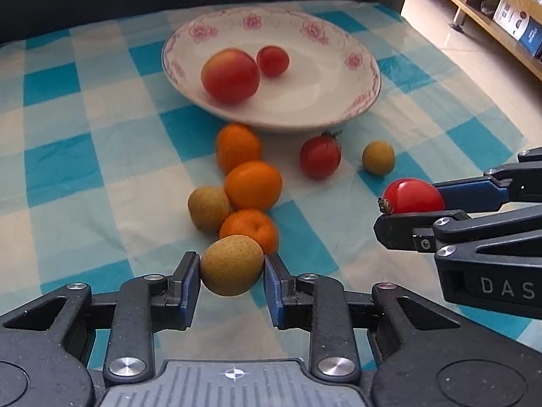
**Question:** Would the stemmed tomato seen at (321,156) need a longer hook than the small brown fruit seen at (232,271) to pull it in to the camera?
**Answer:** Yes.

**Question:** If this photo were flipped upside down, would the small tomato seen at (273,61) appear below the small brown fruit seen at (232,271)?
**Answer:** Yes.

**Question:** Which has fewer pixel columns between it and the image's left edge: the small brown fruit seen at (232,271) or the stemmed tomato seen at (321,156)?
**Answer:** The small brown fruit.

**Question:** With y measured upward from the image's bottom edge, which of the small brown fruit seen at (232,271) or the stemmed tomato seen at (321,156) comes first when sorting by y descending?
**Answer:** The stemmed tomato.

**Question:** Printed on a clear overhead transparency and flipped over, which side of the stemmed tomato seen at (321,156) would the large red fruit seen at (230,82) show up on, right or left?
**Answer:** Right.

